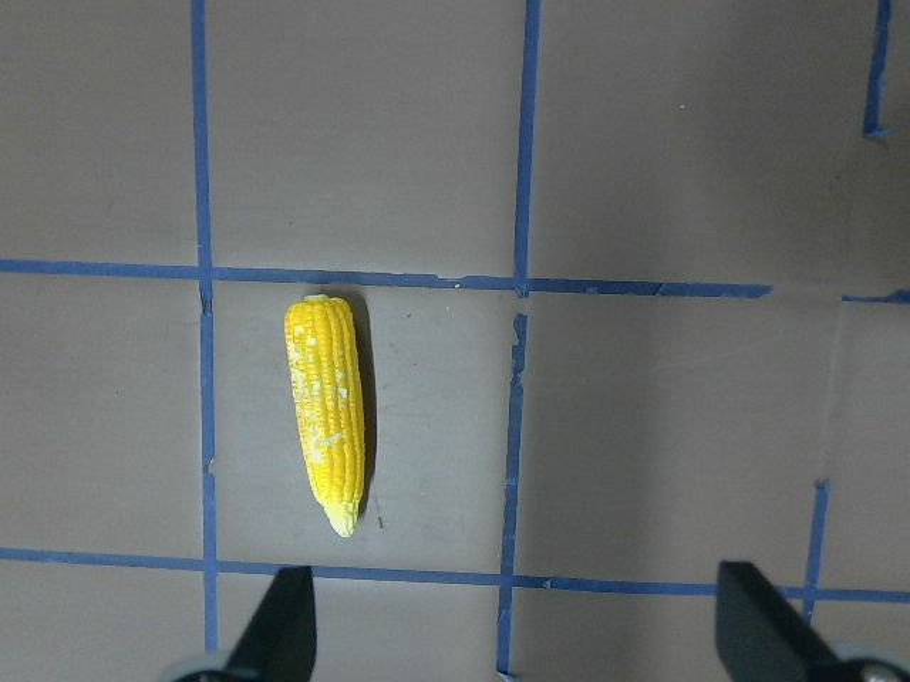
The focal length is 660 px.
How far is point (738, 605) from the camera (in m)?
0.134
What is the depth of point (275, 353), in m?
0.504
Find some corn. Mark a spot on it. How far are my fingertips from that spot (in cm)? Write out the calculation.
Where the fingertips would meet: pixel (510, 580), depth ≈ 16.0 cm
Corn: pixel (327, 390), depth ≈ 45.8 cm
Ahead = object depth - fingertip depth = 45.8 - 16.0 = 29.8 cm
Right of the fingertips ≈ -10.3 cm
Down from the fingertips ≈ -2.5 cm
Distance = sqrt(ahead^2 + right^2 + down^2) = sqrt(29.8^2 + (-10.3)^2 + (-2.5)^2) = 31.6 cm
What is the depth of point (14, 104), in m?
0.478
